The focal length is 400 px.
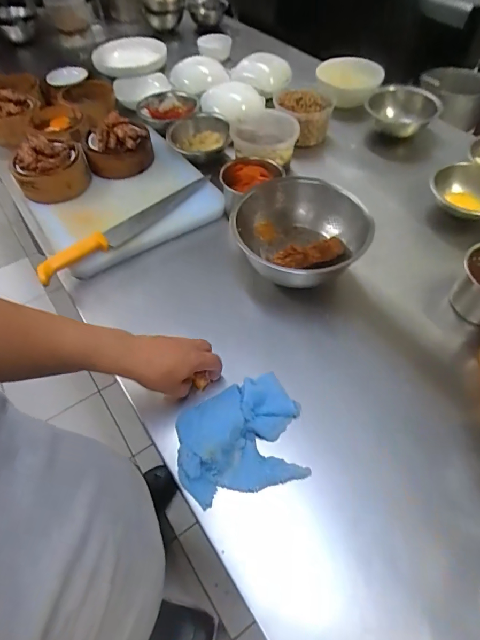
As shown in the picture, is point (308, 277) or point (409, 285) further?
point (409, 285)

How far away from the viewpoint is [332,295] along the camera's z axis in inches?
27.94

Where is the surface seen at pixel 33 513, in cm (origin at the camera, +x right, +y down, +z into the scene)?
(-14.8, 13.9, 29.0)

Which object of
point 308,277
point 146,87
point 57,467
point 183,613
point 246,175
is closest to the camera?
point 57,467

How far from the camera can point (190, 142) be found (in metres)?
1.03

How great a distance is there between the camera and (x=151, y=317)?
791mm

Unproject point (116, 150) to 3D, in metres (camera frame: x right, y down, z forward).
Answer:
(-0.277, -0.380, 0.909)

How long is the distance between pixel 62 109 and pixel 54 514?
1.19 metres

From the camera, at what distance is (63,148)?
877 millimetres

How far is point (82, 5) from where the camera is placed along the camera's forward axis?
1.91 meters

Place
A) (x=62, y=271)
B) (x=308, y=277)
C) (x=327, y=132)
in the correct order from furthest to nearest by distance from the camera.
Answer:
(x=327, y=132)
(x=62, y=271)
(x=308, y=277)

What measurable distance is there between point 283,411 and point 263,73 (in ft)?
3.43

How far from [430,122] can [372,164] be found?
0.15 meters

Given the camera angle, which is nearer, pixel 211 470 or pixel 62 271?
pixel 211 470

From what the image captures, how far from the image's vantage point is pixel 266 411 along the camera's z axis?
0.58 m

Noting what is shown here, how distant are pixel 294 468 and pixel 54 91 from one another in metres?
1.24

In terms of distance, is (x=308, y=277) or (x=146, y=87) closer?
(x=308, y=277)

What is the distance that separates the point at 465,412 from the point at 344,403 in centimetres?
17.5

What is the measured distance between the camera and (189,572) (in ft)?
3.93

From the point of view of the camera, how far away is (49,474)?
32.9cm

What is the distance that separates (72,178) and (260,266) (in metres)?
0.50

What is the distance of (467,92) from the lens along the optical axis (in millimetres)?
1994

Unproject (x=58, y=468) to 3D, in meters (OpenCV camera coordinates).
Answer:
(-0.154, 0.126, 0.343)
